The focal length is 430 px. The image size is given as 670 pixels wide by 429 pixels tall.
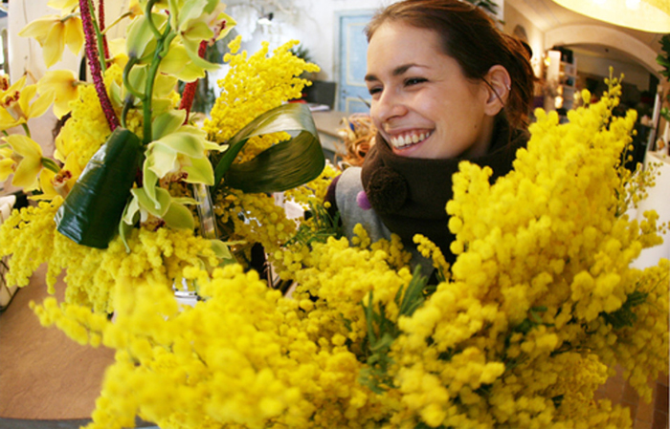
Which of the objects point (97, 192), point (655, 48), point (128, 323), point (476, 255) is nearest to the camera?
point (128, 323)

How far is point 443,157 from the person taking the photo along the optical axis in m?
0.66

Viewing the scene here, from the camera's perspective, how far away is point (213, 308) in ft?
0.95

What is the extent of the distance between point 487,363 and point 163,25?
46 cm

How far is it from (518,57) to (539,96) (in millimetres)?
366

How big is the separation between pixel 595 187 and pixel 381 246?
0.99 feet

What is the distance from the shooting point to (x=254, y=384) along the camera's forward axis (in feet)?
0.81

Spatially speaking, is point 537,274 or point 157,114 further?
point 157,114

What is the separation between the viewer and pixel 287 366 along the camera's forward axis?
1.02 feet

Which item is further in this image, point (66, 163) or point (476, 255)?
point (66, 163)

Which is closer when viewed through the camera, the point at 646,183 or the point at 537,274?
the point at 537,274

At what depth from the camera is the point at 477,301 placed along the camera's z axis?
31 centimetres

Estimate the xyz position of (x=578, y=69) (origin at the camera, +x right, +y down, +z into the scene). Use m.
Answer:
(0.49, -0.29, 0.86)

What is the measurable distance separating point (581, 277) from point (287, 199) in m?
0.50

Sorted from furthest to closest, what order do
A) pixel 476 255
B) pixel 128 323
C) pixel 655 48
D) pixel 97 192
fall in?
pixel 655 48 → pixel 97 192 → pixel 476 255 → pixel 128 323

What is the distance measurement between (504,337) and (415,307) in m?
0.07

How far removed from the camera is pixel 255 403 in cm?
25

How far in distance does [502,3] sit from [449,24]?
0.34 m

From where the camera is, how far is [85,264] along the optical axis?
493mm

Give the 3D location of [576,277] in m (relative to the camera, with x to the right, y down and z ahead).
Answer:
(0.17, 0.05, 0.31)

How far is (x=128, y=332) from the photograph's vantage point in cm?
28

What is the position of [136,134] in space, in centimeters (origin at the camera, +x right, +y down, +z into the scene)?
(-23, -9, 49)

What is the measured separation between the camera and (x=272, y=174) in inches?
25.7
